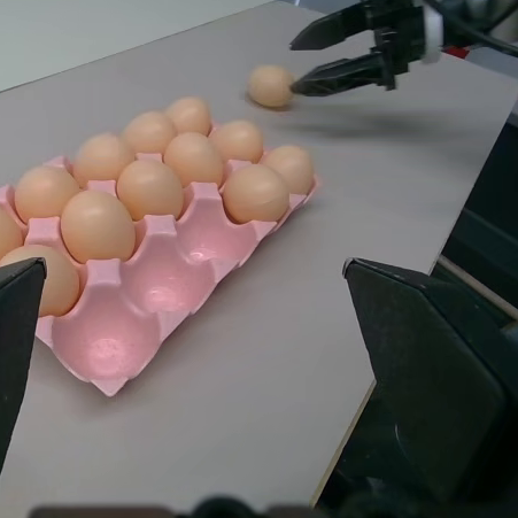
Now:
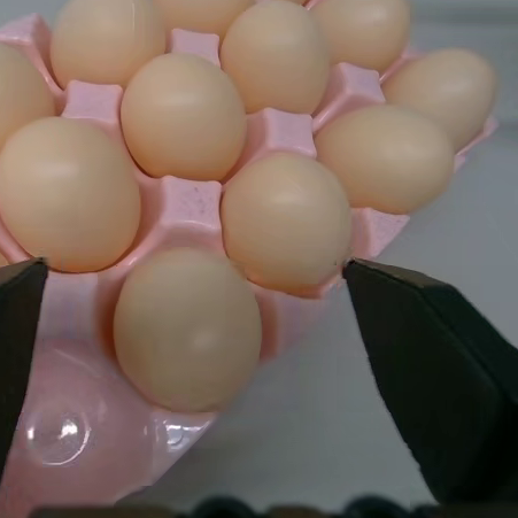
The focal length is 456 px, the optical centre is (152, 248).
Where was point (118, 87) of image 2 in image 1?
[114, 181]
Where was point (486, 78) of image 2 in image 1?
[307, 157]
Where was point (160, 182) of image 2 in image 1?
[143, 219]
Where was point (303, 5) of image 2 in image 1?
[206, 135]
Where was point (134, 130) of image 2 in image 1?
[126, 196]
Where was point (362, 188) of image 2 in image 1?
[249, 213]
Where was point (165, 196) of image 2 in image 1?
[147, 223]
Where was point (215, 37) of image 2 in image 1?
[159, 154]
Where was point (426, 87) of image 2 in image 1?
[276, 165]
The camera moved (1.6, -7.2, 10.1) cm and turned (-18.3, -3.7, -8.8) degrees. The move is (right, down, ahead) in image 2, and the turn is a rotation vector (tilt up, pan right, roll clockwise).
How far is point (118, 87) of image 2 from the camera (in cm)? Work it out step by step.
Same point in image 1: (114, 181)
Lens distortion: small
Corrected for the turn = (114, 181) rotated by (18.3, 3.7, 8.8) degrees = (165, 17)
Disparity in y = 17 - 87 = -70 px
Pixels from centre = 17 - 248 = -231 px
Depth = (focal length * move down - pixels from centre * move ahead) / disparity = (456 * (-7.2) - (-231) * 10.1) / (-70) = (-3283.2 - (-2333.1)) / (-70) = -950.1 / (-70) = 13.6 cm
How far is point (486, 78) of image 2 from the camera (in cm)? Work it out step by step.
Same point in image 1: (307, 157)
Lens distortion: too large to triangulate
Estimated depth: about 16.3 cm
